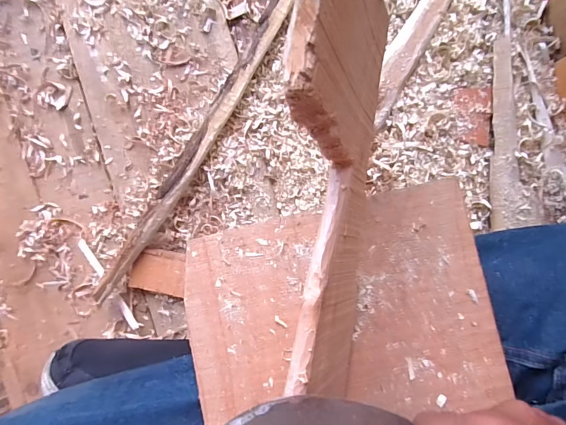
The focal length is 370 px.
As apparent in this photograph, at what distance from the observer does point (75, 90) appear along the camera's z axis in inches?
17.88

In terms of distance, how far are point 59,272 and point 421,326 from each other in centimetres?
41.5

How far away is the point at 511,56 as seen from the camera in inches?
14.66

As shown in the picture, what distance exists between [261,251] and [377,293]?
8.3cm

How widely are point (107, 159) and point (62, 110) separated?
0.247 feet

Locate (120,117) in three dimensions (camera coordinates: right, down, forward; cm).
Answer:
(-17.9, -10.7, 44.6)

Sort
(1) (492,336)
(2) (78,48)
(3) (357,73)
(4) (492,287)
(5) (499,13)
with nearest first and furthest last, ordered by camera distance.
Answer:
(3) (357,73), (1) (492,336), (4) (492,287), (5) (499,13), (2) (78,48)

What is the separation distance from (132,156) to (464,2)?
406 mm

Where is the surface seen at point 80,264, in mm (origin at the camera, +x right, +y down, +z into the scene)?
(-230, 61, 464)

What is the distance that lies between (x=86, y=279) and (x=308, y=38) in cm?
43.2

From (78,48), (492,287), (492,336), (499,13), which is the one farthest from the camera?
(78,48)

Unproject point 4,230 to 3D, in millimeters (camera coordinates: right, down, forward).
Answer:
(-308, 21, 464)

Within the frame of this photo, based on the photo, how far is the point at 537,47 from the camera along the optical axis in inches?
14.37

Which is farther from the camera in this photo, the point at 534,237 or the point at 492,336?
the point at 534,237

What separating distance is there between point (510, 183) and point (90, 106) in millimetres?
474

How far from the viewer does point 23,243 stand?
46.1 centimetres

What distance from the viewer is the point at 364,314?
0.237m

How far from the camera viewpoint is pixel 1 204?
466mm

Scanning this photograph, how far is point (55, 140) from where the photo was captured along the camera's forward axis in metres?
0.458

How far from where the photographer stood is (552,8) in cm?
35.3

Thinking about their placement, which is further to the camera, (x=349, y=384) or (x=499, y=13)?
(x=499, y=13)

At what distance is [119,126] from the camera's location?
1.466ft

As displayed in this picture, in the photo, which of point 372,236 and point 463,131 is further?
point 463,131
